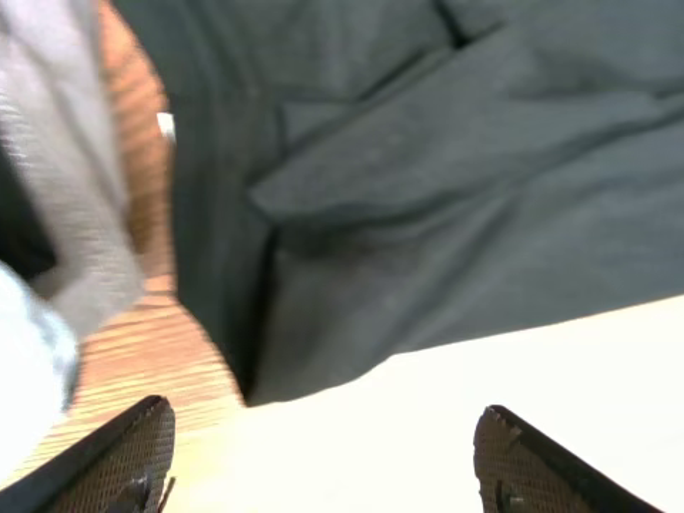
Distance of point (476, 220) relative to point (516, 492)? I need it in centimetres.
17.8 cm
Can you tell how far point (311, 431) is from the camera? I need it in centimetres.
27.7 cm
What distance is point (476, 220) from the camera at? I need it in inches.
9.5 in
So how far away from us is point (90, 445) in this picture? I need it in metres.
0.068 m
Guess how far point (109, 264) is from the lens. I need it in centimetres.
17.7 cm
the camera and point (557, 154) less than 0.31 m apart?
Yep
